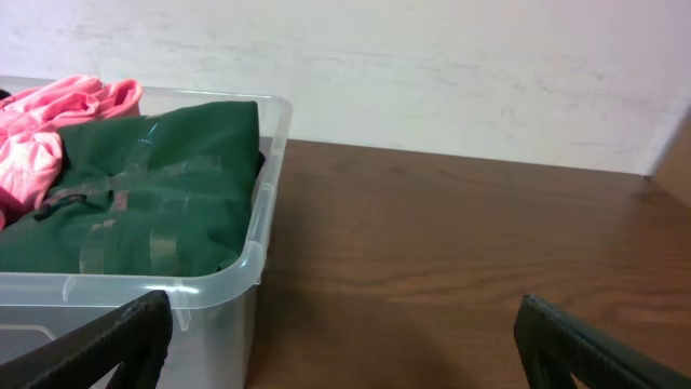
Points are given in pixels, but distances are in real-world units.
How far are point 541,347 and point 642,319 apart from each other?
0.353 metres

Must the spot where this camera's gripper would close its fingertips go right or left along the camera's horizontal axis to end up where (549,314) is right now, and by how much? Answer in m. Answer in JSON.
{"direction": "right", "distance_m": 0.049}

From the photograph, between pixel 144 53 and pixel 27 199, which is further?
pixel 144 53

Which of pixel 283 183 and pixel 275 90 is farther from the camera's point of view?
pixel 275 90

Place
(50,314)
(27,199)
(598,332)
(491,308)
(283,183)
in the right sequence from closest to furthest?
1. (598,332)
2. (50,314)
3. (27,199)
4. (491,308)
5. (283,183)

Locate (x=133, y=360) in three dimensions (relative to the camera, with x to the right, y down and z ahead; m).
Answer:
(-0.050, 0.040, 0.082)

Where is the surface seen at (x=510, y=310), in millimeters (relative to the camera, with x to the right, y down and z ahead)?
(156, 110, 324)

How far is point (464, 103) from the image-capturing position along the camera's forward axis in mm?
566

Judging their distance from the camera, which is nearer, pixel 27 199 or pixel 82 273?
pixel 82 273

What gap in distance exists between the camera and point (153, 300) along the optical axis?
3.43 inches

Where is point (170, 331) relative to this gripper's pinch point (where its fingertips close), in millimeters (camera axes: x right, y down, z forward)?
(-47, 3, 1)

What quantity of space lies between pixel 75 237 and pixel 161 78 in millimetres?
465

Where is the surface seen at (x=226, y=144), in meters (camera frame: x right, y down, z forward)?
(-0.078, -0.033, 0.235)

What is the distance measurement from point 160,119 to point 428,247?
291mm

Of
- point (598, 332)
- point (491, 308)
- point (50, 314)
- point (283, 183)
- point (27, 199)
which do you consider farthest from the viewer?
point (283, 183)

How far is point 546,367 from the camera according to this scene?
0.083 m

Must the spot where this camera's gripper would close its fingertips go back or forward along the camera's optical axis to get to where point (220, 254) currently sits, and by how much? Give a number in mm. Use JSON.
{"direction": "forward", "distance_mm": 69}

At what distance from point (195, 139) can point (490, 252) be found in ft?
1.073

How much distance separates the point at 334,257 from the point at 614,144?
545 millimetres

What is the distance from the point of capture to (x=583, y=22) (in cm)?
50.3

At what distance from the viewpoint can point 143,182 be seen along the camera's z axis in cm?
20.7

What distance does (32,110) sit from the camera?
0.250 metres

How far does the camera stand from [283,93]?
0.566 metres

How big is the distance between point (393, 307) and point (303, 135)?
36.8 centimetres

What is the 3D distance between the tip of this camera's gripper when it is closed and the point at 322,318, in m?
0.217

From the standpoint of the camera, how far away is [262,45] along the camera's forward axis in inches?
20.87

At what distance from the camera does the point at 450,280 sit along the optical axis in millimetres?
352
